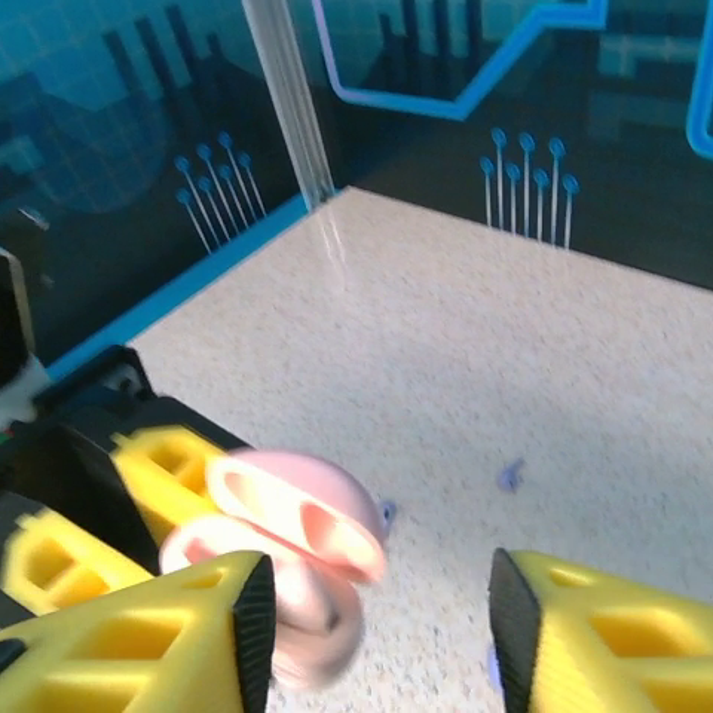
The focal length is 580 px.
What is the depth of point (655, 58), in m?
0.510
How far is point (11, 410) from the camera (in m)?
0.162
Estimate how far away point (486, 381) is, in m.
0.576
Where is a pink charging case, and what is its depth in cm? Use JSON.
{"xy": [293, 508], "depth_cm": 12.9}
